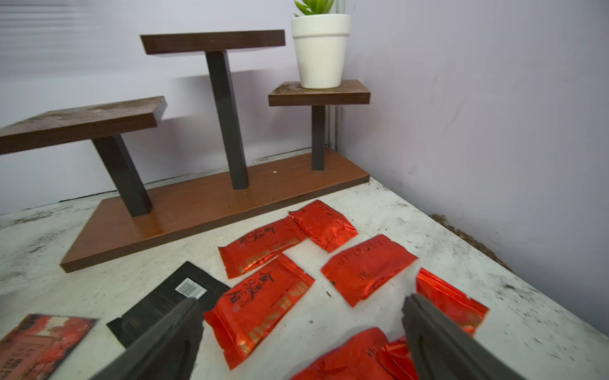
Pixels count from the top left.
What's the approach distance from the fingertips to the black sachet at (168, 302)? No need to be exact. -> Approx. 9 centimeters.
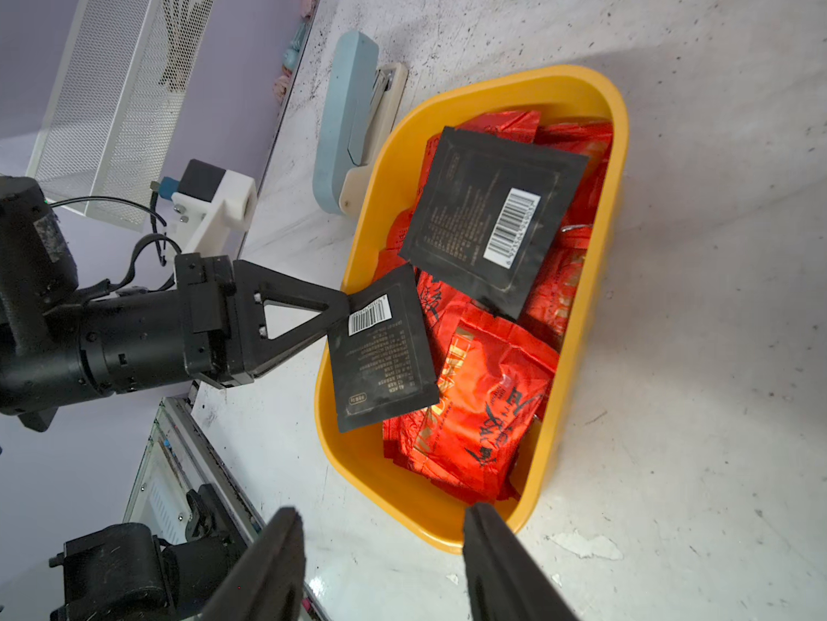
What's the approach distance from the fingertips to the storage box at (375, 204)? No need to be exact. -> Approx. 22 centimeters.
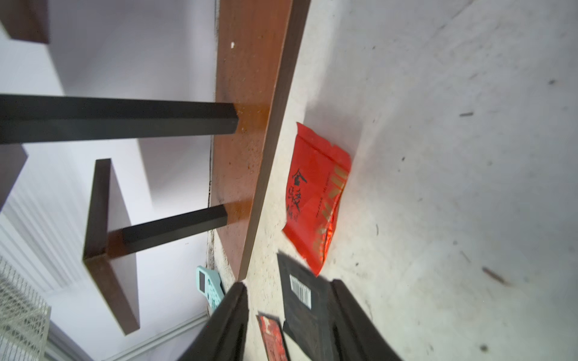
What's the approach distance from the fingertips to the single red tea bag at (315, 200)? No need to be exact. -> Approx. 6 centimeters.
